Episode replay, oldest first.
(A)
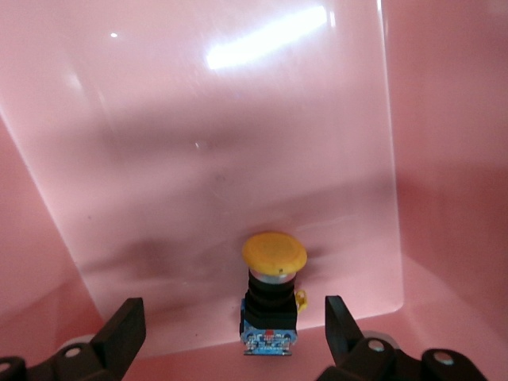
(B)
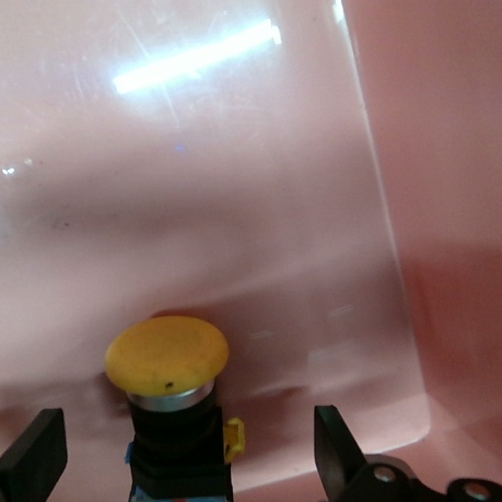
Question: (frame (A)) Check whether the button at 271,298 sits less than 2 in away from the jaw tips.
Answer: Yep

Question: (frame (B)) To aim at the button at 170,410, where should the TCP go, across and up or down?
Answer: Left by 0.2 in and up by 0.6 in

